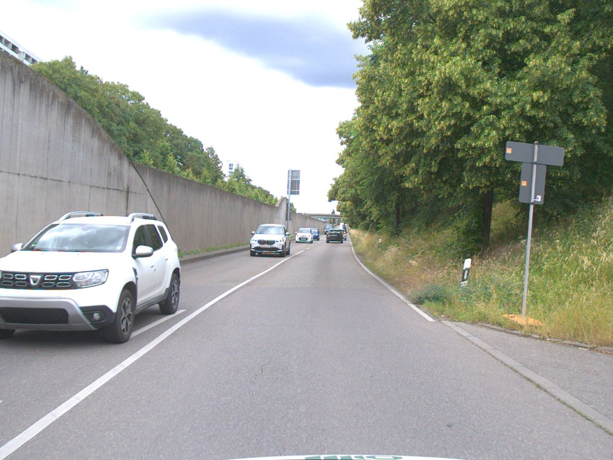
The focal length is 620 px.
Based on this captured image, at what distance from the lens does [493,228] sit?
22911 mm

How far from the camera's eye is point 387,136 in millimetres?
17605

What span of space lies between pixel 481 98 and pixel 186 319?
8.77 metres

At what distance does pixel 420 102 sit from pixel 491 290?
503 centimetres

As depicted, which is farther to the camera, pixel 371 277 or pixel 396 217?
pixel 396 217

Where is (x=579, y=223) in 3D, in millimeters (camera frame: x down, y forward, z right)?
(-154, 15171, 6777)

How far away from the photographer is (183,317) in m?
10.4

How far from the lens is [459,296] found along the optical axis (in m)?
12.6

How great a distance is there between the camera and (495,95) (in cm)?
1429

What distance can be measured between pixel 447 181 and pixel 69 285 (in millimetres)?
11514

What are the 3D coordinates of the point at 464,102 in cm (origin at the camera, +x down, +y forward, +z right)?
(-282, 1431, 367)

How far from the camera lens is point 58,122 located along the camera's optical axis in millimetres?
15697

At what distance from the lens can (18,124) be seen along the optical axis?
1382 centimetres

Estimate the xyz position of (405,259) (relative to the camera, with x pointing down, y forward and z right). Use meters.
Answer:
(1.06, 23.19, 3.71)

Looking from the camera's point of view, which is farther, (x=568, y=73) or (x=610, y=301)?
(x=568, y=73)

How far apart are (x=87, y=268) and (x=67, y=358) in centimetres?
142

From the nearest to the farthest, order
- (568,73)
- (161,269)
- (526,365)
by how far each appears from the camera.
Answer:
(526,365) < (161,269) < (568,73)

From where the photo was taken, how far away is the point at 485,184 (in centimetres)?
1528

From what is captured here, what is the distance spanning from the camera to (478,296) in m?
11.0

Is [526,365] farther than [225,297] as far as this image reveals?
No

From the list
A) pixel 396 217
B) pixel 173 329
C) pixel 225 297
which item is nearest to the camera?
pixel 173 329

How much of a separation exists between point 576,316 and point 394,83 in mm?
11000

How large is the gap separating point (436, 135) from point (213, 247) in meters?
19.9
